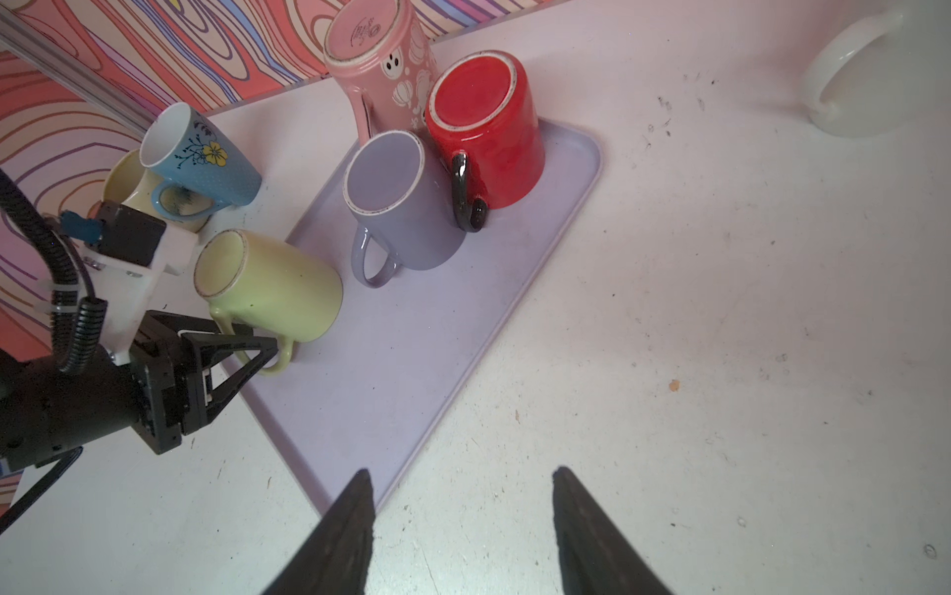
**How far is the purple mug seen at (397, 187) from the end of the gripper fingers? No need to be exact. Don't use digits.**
Twenty-one centimetres

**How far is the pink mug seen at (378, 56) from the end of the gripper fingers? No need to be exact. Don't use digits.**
Twenty-eight centimetres

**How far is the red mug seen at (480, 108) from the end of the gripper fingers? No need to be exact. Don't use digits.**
Twenty-three centimetres

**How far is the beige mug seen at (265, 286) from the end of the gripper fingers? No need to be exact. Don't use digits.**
Twenty-five centimetres

